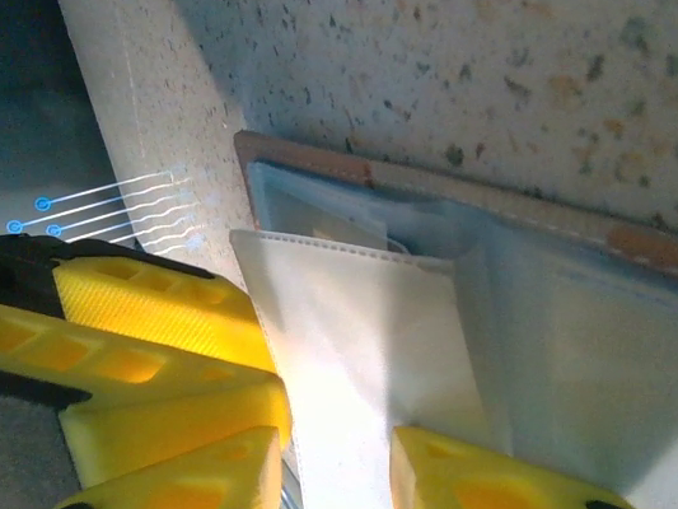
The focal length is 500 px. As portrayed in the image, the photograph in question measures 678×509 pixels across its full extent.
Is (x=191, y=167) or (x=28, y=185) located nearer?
(x=191, y=167)

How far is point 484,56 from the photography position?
0.215ft

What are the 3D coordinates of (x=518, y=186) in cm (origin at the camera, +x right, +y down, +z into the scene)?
(2.4, -0.9, 6.8)

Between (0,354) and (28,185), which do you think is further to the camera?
(28,185)

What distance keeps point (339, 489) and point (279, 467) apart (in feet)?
0.10

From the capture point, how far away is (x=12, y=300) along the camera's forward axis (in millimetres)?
119

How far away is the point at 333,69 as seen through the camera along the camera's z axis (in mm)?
97

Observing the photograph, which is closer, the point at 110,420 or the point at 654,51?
the point at 654,51

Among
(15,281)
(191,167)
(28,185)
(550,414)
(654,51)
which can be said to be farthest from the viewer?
(28,185)

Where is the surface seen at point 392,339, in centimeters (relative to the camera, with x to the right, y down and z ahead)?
(0.9, 1.4, 8.1)

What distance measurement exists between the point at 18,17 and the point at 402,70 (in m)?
0.62

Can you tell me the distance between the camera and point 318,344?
3.73 inches

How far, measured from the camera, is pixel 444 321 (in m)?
0.07

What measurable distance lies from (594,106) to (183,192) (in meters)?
0.23

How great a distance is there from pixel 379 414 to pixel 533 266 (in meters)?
0.04

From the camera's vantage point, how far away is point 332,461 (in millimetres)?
111

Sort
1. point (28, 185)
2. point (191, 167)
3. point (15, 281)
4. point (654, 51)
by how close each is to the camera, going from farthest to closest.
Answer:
1. point (28, 185)
2. point (191, 167)
3. point (15, 281)
4. point (654, 51)

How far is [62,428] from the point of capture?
0.07m

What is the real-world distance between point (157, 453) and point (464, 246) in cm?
5.8

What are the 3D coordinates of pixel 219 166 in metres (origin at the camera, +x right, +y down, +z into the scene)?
(-0.045, -0.033, 0.188)

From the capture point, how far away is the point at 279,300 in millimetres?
97

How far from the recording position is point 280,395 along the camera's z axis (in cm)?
9.5
